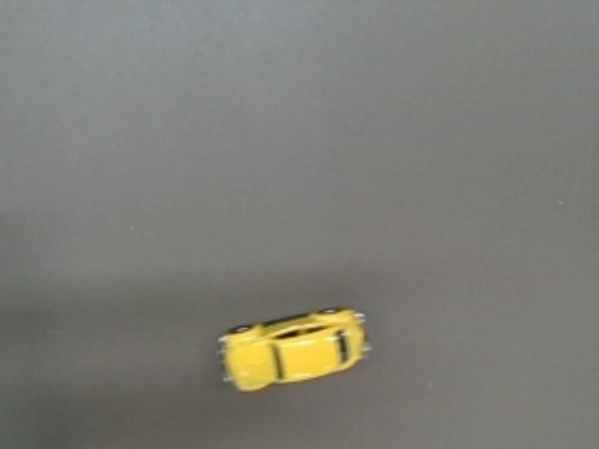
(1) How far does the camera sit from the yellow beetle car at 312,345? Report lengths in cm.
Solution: 51.0 cm.
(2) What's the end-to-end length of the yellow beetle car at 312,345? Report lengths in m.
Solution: 0.103 m.
